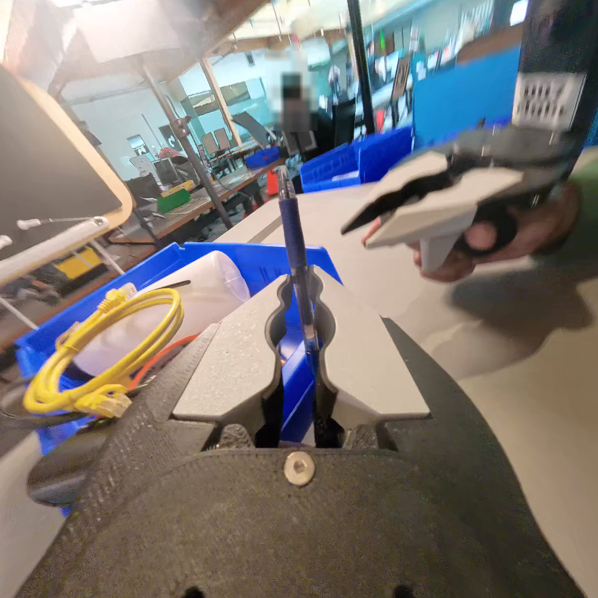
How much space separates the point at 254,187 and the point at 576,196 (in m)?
2.30

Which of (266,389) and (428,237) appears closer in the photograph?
(266,389)

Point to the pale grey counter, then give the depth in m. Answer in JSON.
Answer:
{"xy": [420, 291], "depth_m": 0.282}

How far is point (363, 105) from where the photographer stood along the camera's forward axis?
1.28m

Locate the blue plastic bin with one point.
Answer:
(226,252)

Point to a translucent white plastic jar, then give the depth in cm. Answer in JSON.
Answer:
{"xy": [194, 291], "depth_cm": 24.6}

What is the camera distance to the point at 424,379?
73 mm

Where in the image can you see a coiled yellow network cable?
(106, 349)

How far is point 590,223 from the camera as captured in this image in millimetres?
206

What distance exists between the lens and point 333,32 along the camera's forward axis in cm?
482.6

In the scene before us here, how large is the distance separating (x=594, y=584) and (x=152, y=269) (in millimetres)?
459

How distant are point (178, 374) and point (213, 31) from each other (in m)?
7.08

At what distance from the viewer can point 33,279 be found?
59.17 inches

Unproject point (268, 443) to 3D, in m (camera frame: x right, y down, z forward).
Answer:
(-0.021, 0.097, 0.169)

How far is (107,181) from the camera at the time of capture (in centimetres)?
43.2

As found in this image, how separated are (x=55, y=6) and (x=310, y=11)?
6556 mm

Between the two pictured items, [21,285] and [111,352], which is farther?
[21,285]

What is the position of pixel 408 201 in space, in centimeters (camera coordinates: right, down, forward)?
(8.2, -7.3, 18.9)

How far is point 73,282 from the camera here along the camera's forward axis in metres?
1.30

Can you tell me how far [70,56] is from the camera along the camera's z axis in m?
3.81

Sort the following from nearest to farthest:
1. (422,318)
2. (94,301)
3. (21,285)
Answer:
(422,318)
(94,301)
(21,285)
